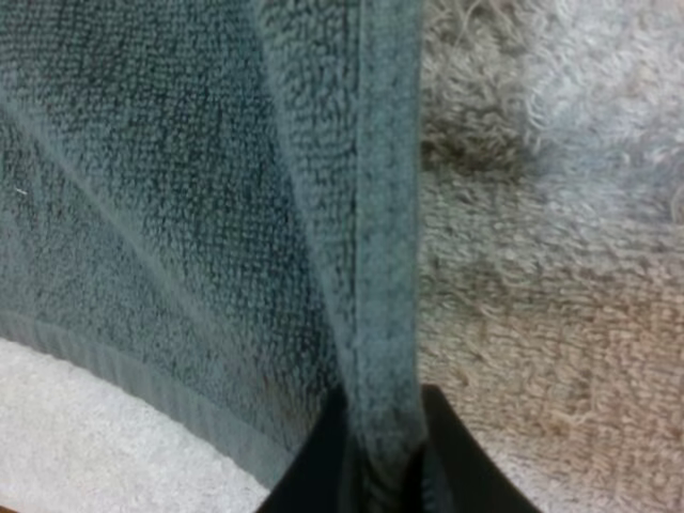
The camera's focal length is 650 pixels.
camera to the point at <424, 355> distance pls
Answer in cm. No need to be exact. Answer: Looks like 15 cm.
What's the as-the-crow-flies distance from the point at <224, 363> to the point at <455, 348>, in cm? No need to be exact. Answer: Around 5 cm, point to point.
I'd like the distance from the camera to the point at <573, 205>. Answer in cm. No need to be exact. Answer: Estimated at 12 cm.
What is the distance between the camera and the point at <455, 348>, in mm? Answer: It's 142 mm away.
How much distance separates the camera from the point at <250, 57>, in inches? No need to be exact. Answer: I'd estimate 5 in.
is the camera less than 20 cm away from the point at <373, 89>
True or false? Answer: true
